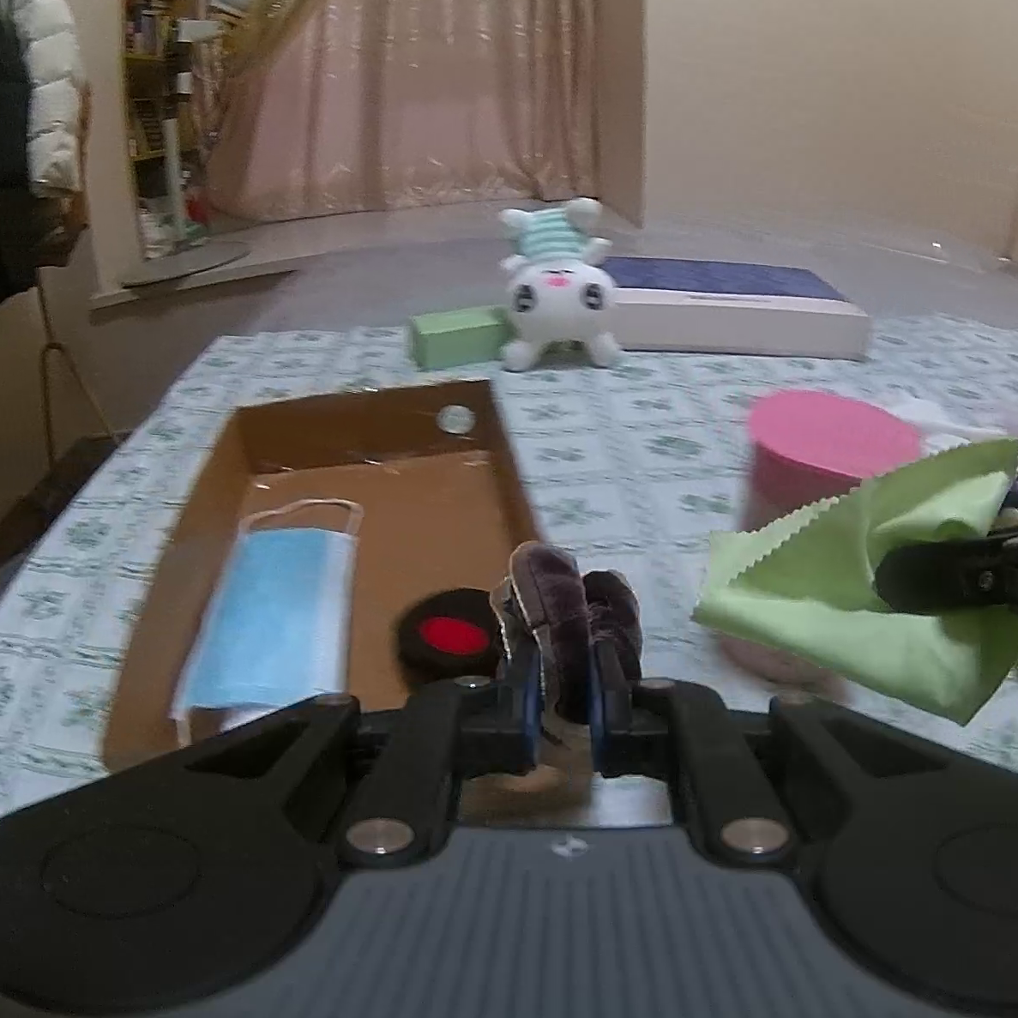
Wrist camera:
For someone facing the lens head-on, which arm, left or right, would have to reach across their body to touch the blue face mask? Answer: left
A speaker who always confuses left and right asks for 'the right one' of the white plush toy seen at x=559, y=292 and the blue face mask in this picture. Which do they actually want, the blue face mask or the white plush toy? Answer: the blue face mask
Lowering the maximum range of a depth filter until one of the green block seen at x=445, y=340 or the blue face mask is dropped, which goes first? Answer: the green block
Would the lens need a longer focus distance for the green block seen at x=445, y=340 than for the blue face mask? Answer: yes
